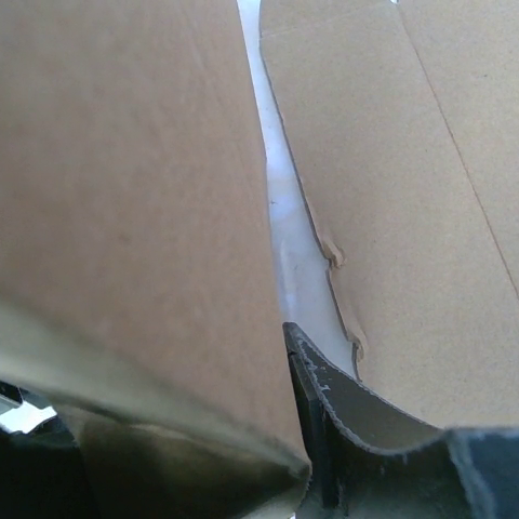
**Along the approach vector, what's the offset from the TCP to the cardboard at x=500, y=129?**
70 mm.

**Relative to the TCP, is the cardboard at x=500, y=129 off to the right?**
Yes.

